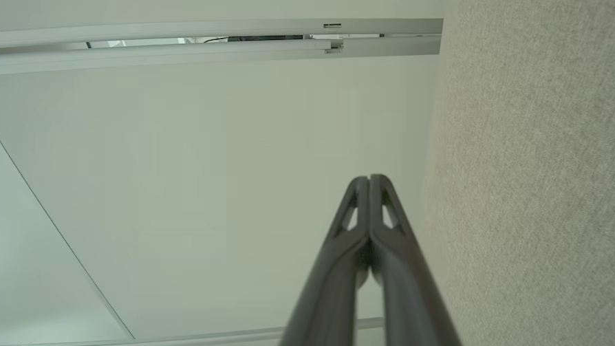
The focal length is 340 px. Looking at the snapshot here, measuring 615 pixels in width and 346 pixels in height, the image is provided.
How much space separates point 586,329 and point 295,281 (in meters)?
0.99

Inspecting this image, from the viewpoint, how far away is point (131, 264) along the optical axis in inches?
41.15

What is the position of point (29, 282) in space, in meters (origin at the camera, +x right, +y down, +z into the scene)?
(-0.810, 0.319, 1.094)

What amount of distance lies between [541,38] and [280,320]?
1.22m

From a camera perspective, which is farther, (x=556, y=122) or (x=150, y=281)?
(x=150, y=281)

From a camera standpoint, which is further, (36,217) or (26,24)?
(36,217)

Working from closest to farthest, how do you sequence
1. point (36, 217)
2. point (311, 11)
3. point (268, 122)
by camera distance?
point (311, 11) < point (268, 122) < point (36, 217)

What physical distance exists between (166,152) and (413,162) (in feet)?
1.95

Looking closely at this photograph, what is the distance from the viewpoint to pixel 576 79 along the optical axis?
0.500 ft

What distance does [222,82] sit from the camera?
737mm

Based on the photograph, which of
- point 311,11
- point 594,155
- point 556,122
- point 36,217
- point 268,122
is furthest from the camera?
point 36,217

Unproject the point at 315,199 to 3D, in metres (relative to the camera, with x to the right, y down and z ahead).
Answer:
(0.022, 0.070, 0.914)

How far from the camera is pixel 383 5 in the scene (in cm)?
64.3

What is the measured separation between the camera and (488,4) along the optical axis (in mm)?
238

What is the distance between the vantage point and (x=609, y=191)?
13.8 cm

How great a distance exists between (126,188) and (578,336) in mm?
935

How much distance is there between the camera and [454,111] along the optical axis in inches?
12.61

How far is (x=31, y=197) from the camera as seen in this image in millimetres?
915

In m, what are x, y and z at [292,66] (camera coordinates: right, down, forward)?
(-0.031, -0.225, 0.715)

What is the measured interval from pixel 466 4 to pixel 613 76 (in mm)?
191

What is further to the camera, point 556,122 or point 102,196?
point 102,196

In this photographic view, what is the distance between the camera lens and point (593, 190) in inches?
5.82

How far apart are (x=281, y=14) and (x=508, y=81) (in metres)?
0.55
